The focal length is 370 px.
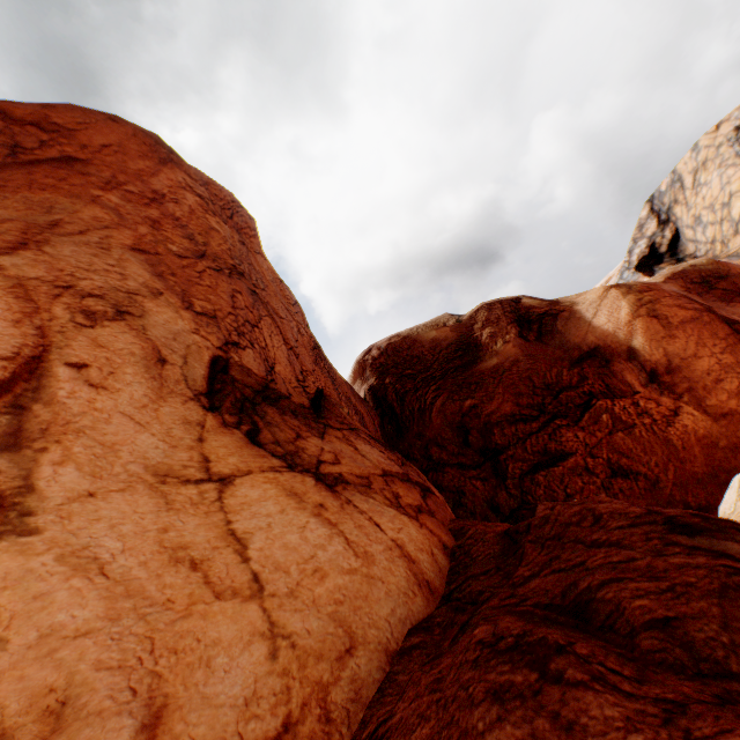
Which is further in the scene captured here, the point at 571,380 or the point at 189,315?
the point at 571,380

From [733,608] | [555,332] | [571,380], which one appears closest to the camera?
[733,608]

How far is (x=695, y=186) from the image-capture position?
2361 cm

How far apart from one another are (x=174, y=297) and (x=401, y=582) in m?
6.18

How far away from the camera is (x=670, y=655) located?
2217 millimetres

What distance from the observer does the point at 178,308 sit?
684 cm

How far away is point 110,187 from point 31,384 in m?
5.96

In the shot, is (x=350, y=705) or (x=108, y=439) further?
(x=108, y=439)

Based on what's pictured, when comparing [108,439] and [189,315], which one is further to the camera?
[189,315]

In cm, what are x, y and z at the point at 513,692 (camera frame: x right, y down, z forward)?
(87, 194, 223)

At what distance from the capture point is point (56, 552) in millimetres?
3260

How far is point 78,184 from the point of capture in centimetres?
768

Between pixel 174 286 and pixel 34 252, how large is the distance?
2033mm

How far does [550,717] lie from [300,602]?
105 inches

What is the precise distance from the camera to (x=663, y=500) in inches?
517

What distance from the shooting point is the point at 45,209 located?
6859 mm

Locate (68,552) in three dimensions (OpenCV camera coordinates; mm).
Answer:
(-2690, 1627, 3305)

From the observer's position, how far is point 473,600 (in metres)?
4.44

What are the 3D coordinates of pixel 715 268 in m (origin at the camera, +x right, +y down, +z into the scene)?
(15.27, -4.48, 16.38)

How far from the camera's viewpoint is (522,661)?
7.72ft

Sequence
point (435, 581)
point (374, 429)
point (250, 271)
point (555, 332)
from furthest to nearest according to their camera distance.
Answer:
point (555, 332) > point (374, 429) > point (250, 271) > point (435, 581)

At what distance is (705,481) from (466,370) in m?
9.28

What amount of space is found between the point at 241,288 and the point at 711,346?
15991mm
